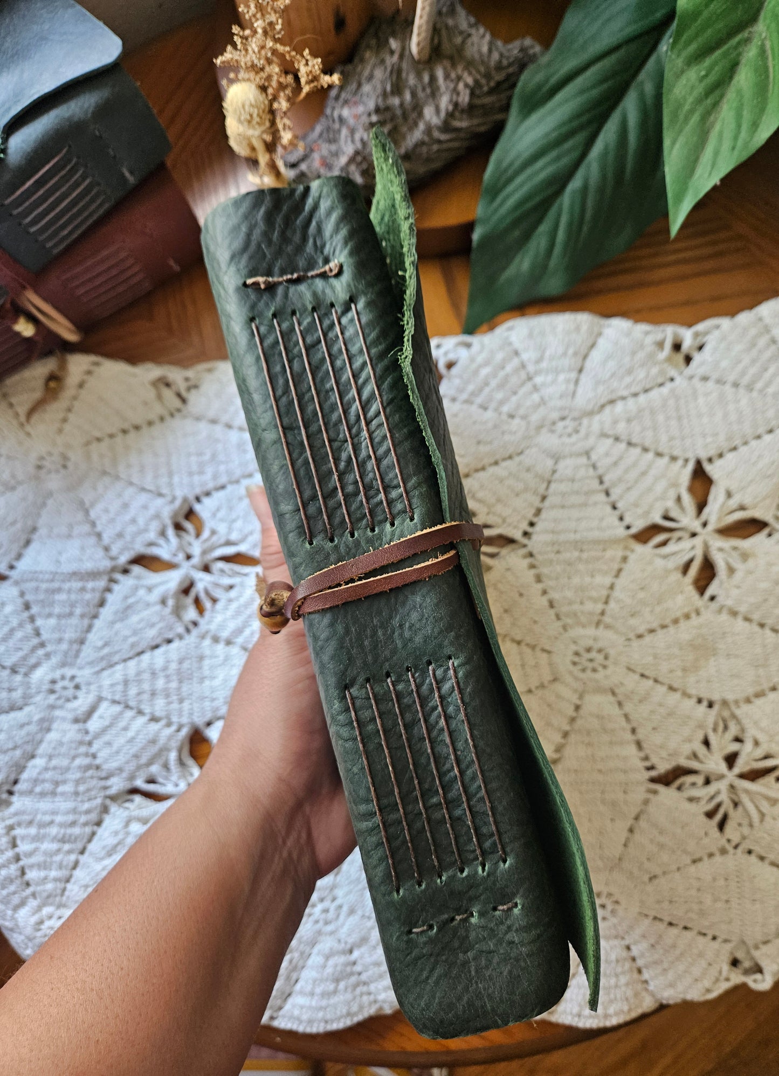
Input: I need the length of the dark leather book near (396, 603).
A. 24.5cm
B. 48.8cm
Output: A
